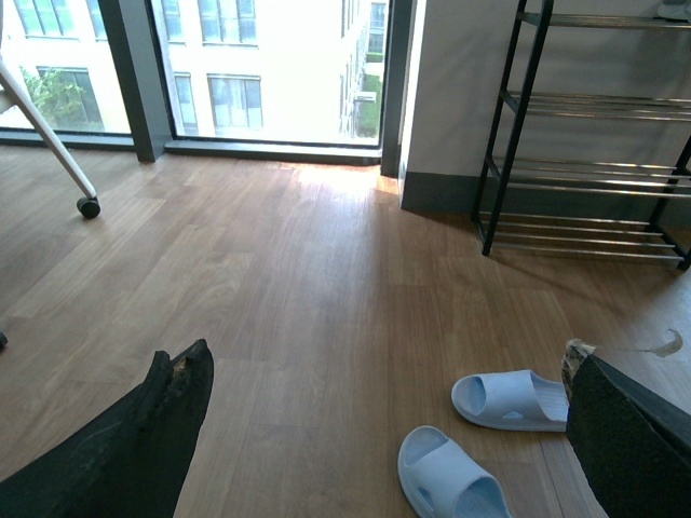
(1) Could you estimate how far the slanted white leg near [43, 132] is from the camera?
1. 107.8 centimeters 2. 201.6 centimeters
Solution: 1
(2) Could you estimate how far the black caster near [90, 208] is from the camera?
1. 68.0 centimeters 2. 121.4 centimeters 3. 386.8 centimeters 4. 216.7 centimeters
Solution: 2
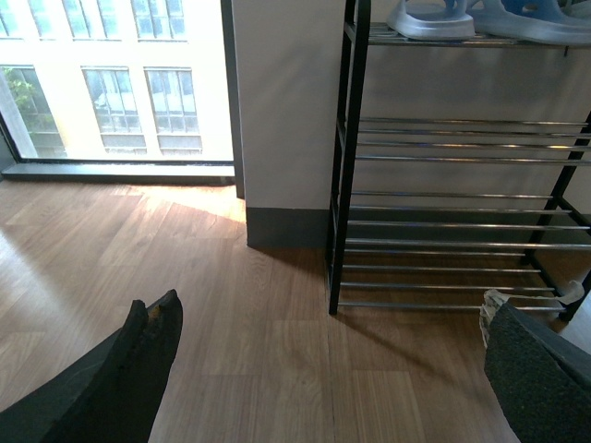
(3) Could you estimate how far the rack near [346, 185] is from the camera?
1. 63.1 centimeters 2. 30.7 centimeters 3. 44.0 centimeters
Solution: 1
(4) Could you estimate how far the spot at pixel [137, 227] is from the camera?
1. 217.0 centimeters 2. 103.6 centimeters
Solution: 2
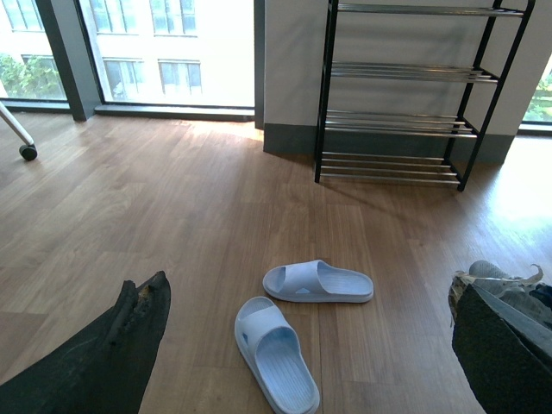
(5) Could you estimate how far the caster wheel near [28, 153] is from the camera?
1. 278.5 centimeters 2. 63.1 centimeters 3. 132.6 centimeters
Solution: 3
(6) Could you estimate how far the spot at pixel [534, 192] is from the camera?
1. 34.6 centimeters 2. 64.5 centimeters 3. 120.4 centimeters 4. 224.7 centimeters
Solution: 3
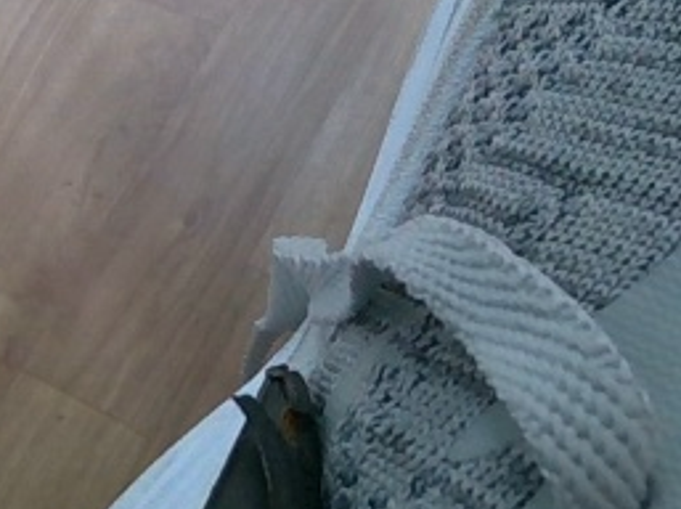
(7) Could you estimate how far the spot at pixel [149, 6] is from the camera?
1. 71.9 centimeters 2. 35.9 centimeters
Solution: 1
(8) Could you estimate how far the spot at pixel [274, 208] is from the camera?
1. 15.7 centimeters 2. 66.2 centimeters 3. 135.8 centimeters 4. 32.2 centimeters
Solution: 2
